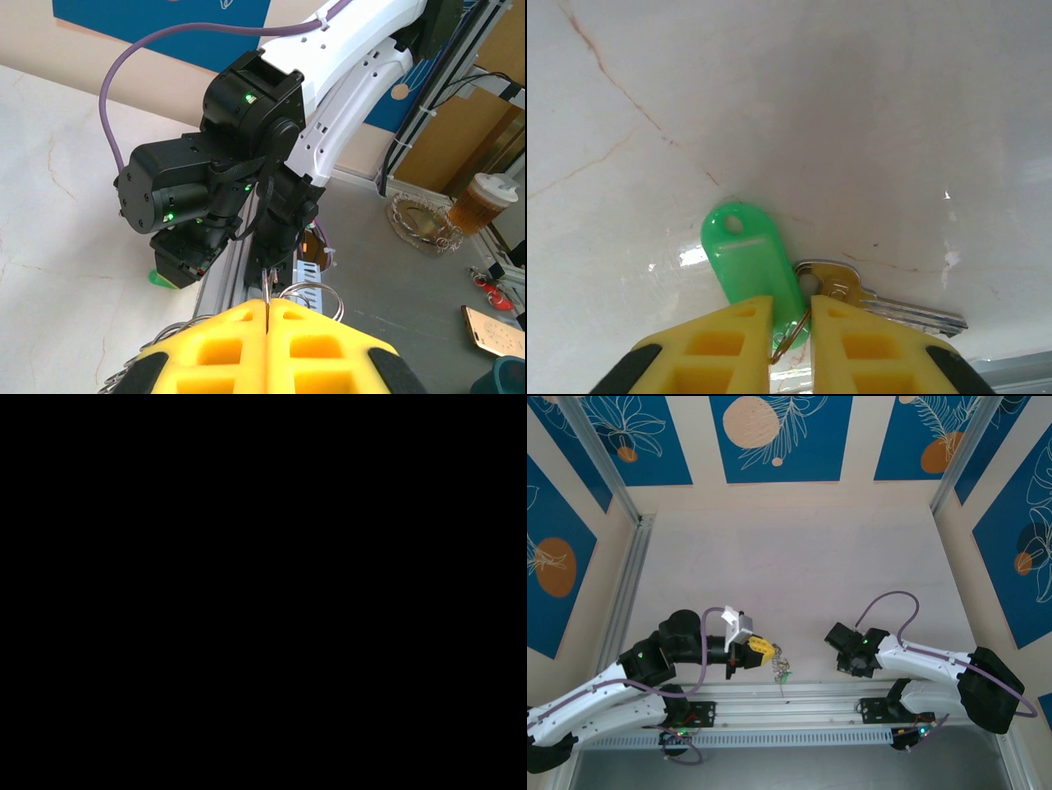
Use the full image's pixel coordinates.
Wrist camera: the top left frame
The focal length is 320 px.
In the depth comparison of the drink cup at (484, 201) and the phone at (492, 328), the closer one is the phone.
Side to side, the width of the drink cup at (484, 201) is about 84mm.
